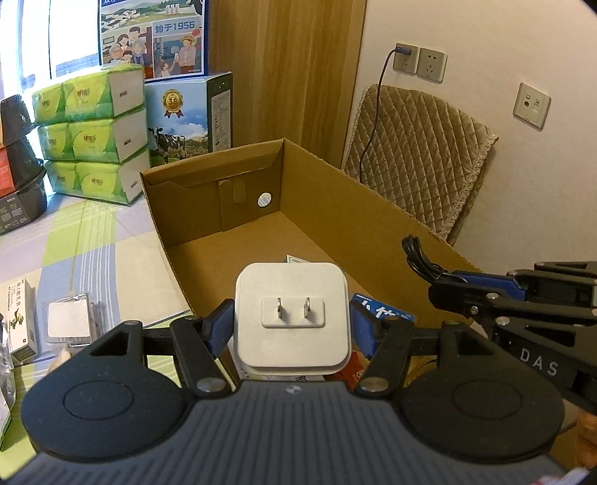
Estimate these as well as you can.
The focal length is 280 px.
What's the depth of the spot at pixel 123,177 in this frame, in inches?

16.2in

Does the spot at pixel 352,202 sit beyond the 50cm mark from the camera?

no

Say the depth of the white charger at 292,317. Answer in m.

0.127m

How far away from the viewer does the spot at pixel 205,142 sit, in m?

0.479m

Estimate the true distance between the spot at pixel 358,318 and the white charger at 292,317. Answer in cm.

3.1cm

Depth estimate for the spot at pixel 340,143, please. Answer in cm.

93.3cm

